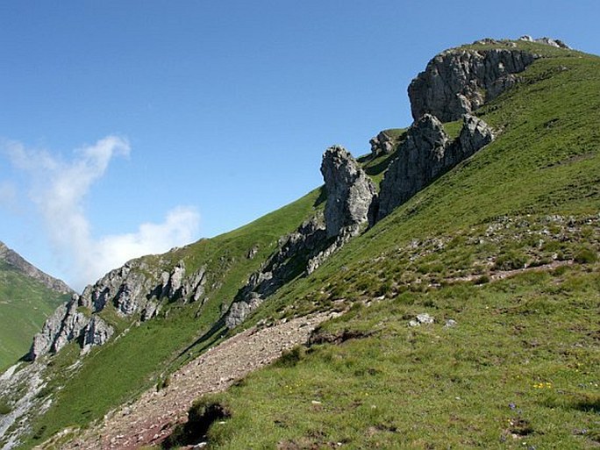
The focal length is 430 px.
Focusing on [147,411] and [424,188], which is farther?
[424,188]

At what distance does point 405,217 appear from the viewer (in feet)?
202

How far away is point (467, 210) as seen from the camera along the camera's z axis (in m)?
47.2

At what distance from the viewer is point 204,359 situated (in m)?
32.8

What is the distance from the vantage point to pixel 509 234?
1312 inches

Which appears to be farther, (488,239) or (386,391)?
(488,239)

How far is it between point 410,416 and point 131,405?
67.0 ft

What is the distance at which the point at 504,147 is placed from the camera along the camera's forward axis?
6753 cm

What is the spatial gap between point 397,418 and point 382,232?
49251 millimetres

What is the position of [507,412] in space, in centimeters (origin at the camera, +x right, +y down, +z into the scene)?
(622, 562, 1289)

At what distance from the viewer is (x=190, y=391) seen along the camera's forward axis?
22.4 metres

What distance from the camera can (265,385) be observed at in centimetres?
1770

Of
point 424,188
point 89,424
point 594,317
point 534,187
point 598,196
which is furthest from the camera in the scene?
point 424,188

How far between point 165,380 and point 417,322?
56.7ft

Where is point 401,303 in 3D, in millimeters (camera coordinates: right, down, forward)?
(5996, 4621, 25461)

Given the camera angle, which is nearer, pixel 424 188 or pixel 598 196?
pixel 598 196

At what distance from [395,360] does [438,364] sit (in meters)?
1.76

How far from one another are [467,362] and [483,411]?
407 centimetres

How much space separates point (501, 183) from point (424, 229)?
13.2 m

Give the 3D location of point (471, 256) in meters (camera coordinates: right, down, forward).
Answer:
(12.46, 2.30, 31.27)

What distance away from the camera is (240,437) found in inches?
526

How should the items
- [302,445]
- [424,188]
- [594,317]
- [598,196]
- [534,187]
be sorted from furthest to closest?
[424,188], [534,187], [598,196], [594,317], [302,445]

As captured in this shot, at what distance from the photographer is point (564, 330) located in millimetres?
18376
